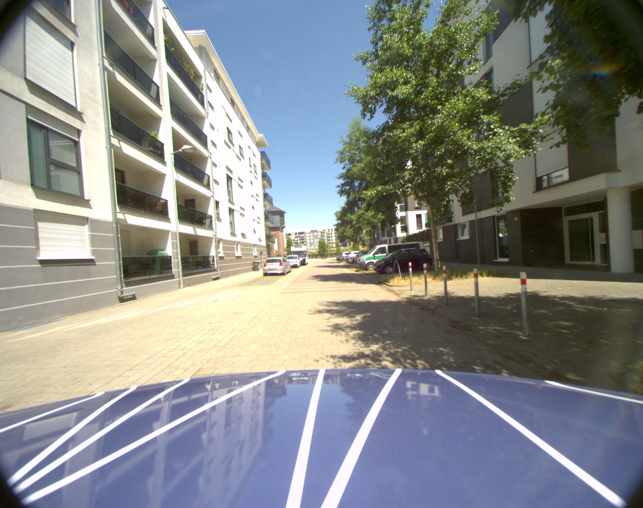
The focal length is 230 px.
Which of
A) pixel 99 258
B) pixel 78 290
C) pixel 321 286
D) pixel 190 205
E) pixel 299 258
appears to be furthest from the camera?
pixel 299 258

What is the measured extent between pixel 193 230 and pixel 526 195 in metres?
17.7

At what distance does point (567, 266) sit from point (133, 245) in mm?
21705

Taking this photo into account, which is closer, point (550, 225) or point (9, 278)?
point (9, 278)

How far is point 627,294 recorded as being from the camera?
18.5 feet

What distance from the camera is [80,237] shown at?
7.20 metres

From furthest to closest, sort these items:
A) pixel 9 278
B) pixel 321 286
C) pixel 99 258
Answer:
pixel 321 286, pixel 99 258, pixel 9 278

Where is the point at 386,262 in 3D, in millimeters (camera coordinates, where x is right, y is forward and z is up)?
(4048, 14422, -389)

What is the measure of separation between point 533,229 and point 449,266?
17.7ft

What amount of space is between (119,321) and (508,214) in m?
17.5

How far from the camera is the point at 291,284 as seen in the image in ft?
41.0

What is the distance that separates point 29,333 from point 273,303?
19.5 feet

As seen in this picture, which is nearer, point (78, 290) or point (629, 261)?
point (78, 290)

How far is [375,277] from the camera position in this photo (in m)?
13.8

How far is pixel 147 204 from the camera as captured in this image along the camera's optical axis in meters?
11.3

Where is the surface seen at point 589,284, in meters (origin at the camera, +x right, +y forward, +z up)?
(8.38, 7.09, -0.87)

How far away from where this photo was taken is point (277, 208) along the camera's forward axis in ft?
243

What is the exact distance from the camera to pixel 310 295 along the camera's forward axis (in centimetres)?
907

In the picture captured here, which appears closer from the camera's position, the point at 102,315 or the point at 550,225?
the point at 102,315

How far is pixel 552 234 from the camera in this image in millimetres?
11748

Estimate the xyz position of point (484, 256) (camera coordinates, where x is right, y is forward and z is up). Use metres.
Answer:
(10.43, 14.54, 0.02)

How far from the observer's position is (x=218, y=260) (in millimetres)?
16453

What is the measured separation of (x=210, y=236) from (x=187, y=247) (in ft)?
7.13
